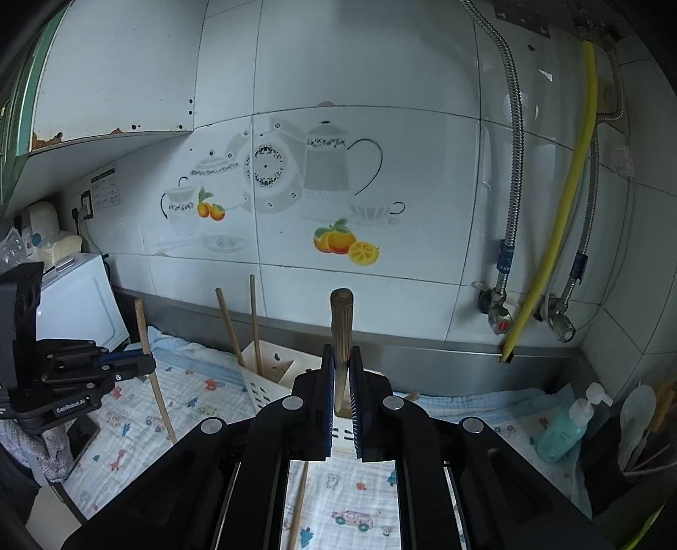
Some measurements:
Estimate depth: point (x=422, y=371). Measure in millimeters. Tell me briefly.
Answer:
Approximately 425 millimeters.
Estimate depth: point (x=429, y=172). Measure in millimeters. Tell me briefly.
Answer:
Approximately 311 millimeters.
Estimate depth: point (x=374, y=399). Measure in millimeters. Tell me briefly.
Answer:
Approximately 78 millimeters.
